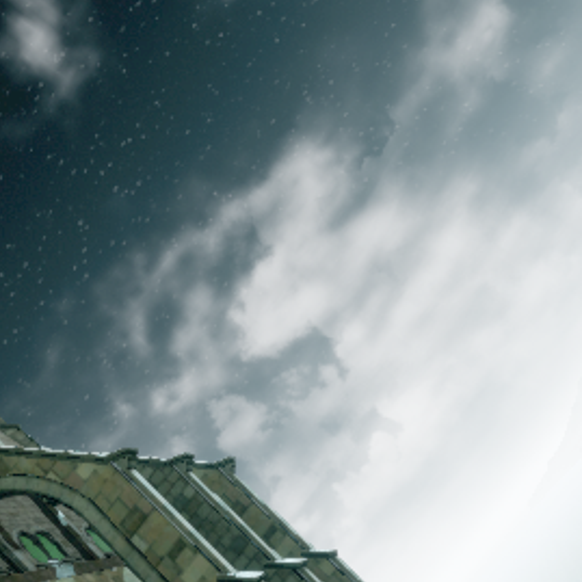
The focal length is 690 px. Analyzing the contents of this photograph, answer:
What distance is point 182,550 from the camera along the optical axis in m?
21.3

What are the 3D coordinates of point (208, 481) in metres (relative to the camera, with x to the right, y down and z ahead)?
(-3.79, 8.97, 30.74)

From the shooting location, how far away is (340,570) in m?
27.7

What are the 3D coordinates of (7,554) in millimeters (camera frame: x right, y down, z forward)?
(-10036, 9484, 23298)

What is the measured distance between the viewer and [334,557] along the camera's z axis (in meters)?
28.1

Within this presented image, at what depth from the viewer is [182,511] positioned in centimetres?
2611

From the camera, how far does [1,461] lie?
80.1 feet

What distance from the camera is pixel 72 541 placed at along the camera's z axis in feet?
88.8

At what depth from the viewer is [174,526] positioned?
2153 centimetres

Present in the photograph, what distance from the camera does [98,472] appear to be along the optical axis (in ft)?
75.6

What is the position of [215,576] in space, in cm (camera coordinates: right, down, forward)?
(-241, 916, 2074)

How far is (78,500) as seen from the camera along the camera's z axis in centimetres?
2288
